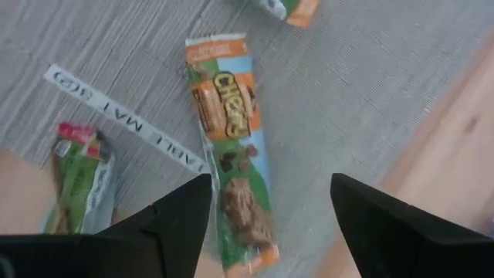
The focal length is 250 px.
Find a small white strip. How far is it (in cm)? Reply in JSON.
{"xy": [69, 84], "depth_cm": 12.5}
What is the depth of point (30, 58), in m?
0.120
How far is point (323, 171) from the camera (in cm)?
15.9
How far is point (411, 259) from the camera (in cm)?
6.2
